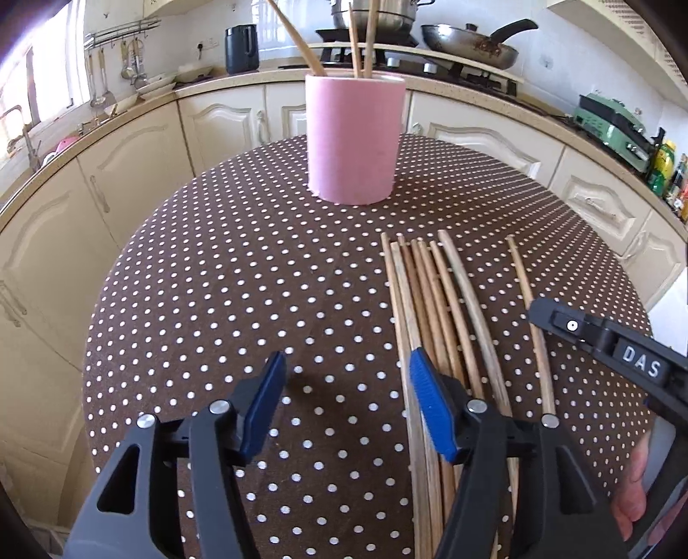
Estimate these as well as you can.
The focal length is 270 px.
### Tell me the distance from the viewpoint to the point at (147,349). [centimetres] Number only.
12.7

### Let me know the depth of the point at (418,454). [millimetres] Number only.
100

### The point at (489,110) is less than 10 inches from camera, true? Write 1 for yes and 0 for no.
0

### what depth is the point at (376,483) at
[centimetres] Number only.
9.4

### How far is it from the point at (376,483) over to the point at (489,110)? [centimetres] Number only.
69.4

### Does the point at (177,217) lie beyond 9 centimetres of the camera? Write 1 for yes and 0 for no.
1

